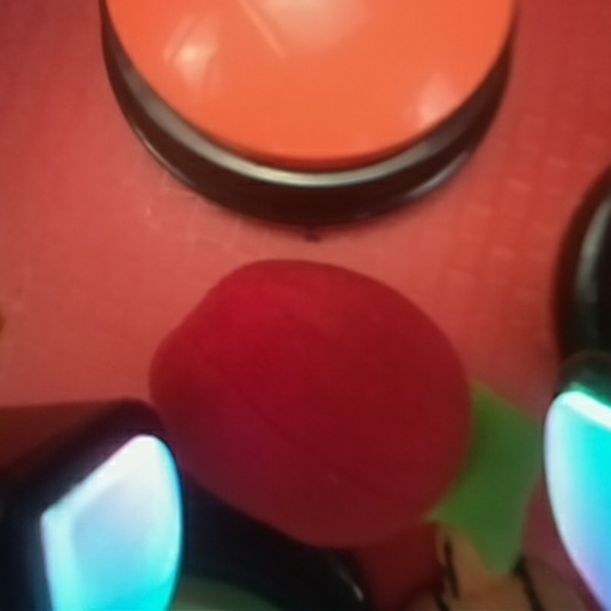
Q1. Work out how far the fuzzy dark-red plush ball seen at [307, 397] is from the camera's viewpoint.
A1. The range from the camera to the fuzzy dark-red plush ball seen at [307, 397] is 2.8 in.

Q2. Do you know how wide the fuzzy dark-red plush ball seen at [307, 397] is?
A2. The fuzzy dark-red plush ball seen at [307, 397] measures 2.0 in across.

